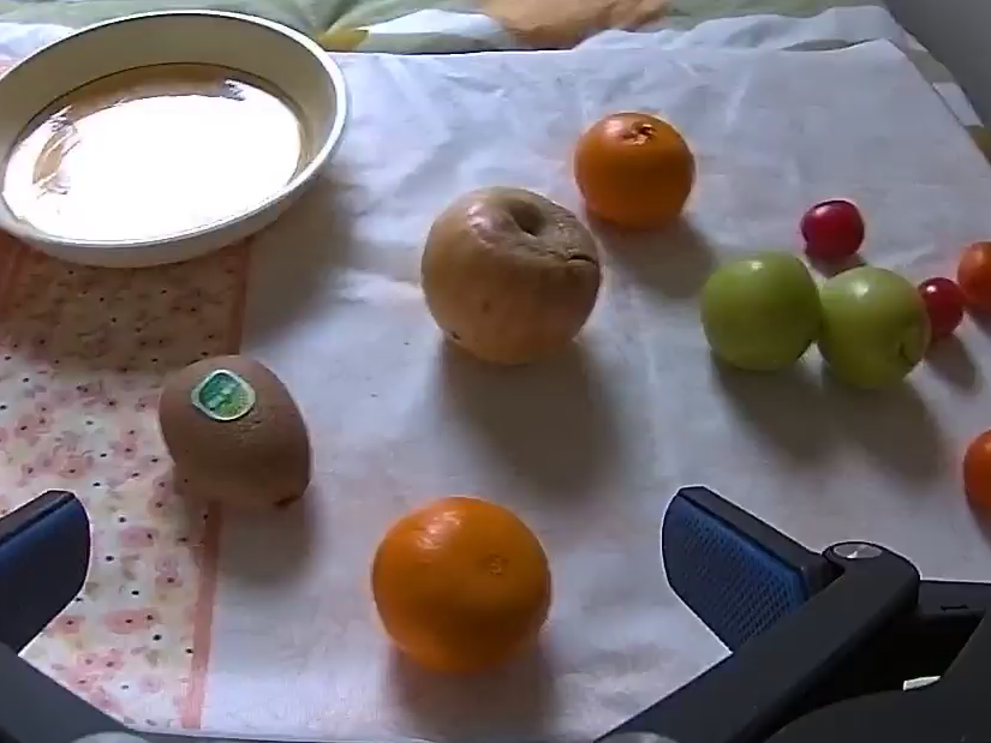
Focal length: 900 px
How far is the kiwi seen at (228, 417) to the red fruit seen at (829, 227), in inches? 12.2in
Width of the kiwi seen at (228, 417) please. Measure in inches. 1.9in
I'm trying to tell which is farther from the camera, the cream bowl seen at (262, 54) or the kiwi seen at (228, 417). The cream bowl
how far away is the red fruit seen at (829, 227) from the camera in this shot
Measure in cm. 41.2cm
